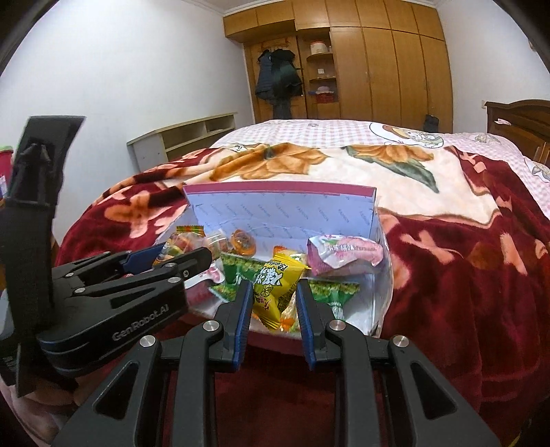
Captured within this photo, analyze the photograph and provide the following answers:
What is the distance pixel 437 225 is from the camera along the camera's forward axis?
26.9 cm

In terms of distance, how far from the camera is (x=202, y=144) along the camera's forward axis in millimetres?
1696

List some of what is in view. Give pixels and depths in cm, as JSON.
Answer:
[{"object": "crinkled yellow packet", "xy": [271, 299], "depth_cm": 11.4}]

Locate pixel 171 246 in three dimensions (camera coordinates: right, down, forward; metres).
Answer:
(-0.090, 0.013, 0.167)

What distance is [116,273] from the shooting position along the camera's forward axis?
0.437 feet

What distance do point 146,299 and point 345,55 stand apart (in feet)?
9.782

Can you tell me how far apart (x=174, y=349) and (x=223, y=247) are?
0.202 metres

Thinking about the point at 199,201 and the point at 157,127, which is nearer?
the point at 199,201

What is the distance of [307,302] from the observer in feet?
0.308

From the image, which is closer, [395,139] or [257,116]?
[395,139]

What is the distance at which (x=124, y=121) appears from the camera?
116.3cm

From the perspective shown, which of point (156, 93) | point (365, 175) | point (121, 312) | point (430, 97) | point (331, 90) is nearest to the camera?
point (121, 312)

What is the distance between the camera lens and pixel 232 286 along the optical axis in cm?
21.3

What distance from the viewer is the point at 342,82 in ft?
6.837

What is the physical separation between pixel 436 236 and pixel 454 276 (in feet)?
0.380

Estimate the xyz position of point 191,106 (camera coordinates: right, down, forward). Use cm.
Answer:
(-89.4, -133.2, 183.6)

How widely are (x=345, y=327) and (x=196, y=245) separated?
0.425ft

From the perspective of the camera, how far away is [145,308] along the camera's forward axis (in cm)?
7.5
